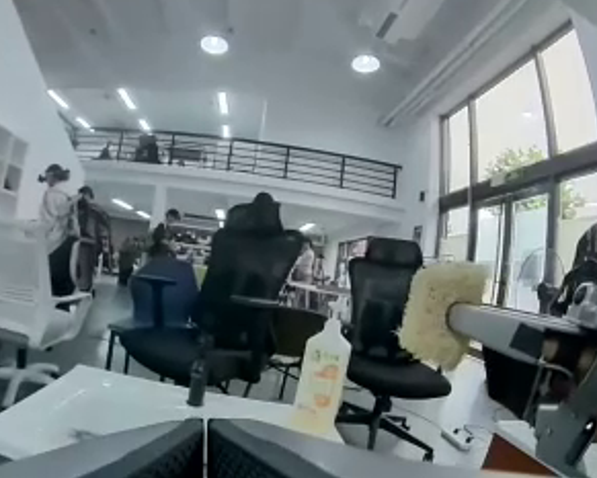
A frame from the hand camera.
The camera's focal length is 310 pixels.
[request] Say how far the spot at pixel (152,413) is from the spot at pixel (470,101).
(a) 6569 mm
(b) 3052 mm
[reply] (a) 6569 mm
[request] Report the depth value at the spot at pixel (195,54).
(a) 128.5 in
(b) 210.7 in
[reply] (b) 210.7 in
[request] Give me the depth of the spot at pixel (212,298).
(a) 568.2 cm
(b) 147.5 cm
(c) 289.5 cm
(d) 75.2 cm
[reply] (b) 147.5 cm
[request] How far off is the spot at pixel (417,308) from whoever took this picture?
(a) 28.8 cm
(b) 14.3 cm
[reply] (a) 28.8 cm
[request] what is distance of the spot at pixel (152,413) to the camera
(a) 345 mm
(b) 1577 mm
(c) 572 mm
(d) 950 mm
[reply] (c) 572 mm
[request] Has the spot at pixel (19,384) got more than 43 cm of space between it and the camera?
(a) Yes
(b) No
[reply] (a) Yes
